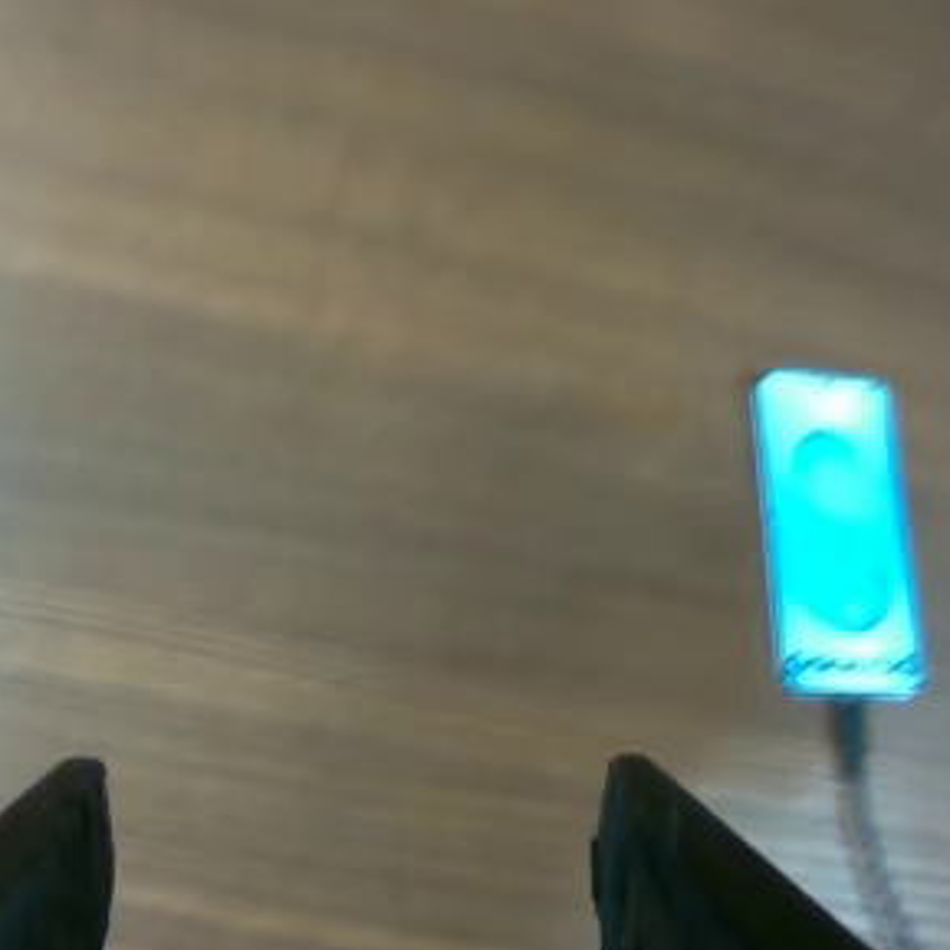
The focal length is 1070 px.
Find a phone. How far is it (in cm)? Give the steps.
Position in the image: (839, 553)
Endpoints: (818, 372), (855, 699)
Size in pixels = √((855 − 818)² + (699 − 372)²) = 329 px
Actual size ≈ 14.8 cm
Distance from the camera = focal length × actual size ÷ size in pixels = 1070 × 14.8 ÷ 329 = 48.1 cm
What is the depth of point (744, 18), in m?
0.56
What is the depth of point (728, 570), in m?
0.46
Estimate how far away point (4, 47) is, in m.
0.44
